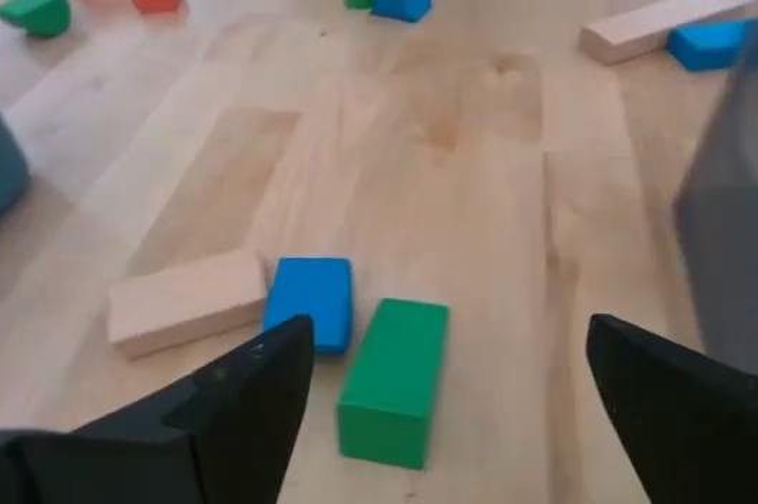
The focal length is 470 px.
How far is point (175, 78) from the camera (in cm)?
30.6
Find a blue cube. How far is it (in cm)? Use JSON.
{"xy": [307, 299], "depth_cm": 17.1}
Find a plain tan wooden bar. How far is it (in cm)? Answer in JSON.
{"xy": [184, 302], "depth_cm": 18.0}
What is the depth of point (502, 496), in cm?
14.9
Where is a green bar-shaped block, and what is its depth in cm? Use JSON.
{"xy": [394, 380], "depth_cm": 15.1}
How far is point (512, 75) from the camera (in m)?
0.29
